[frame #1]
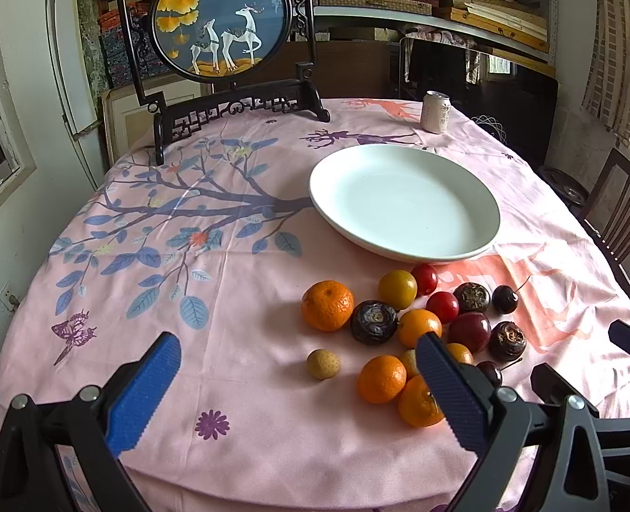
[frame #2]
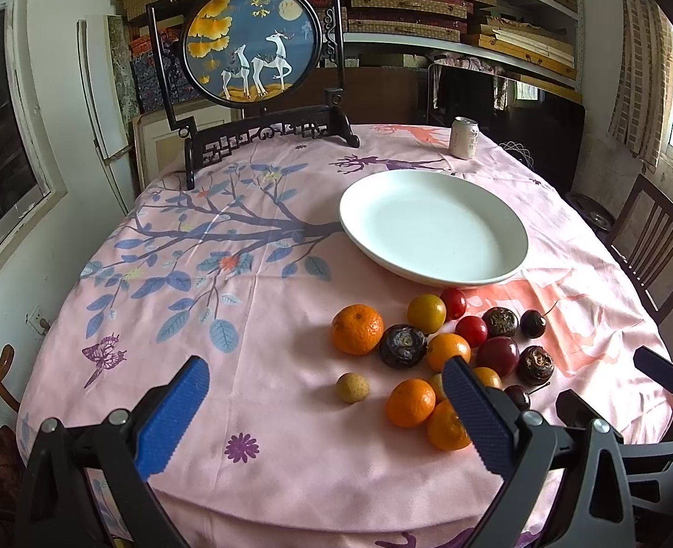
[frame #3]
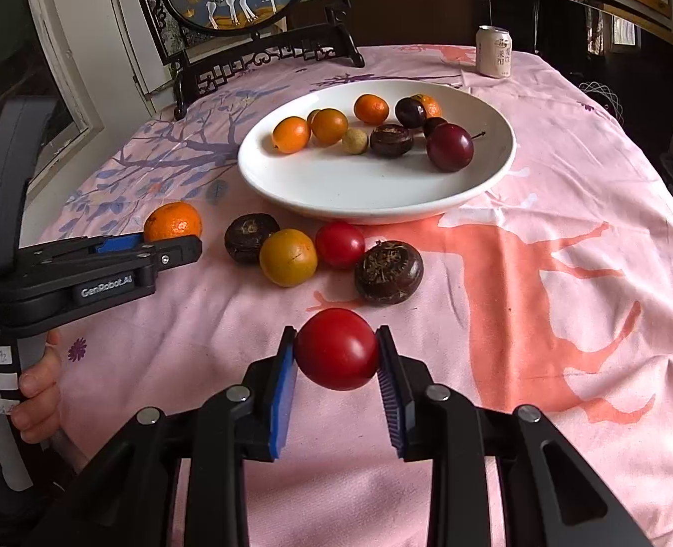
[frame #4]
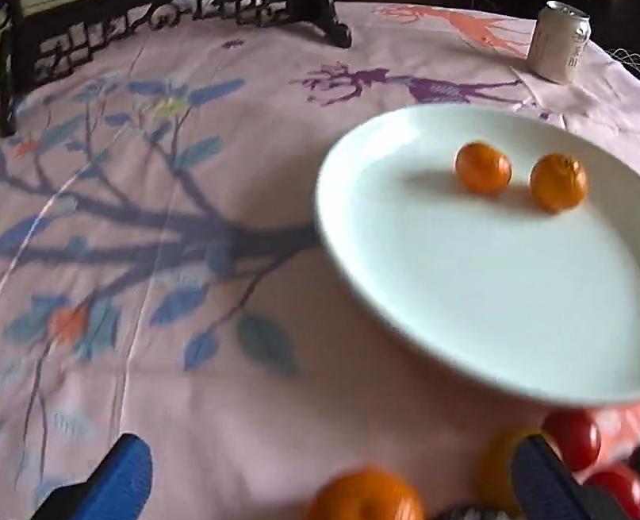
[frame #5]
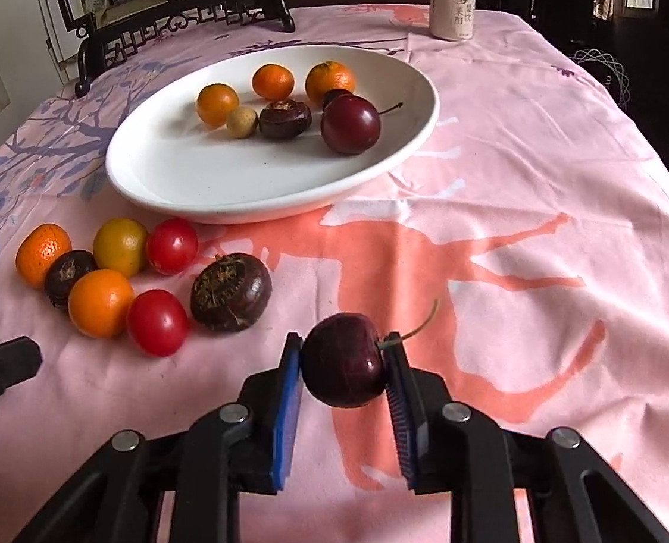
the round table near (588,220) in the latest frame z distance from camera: 18.6 cm
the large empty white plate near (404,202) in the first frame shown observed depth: 36.8 cm
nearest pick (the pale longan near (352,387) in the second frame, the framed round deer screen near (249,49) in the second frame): the pale longan
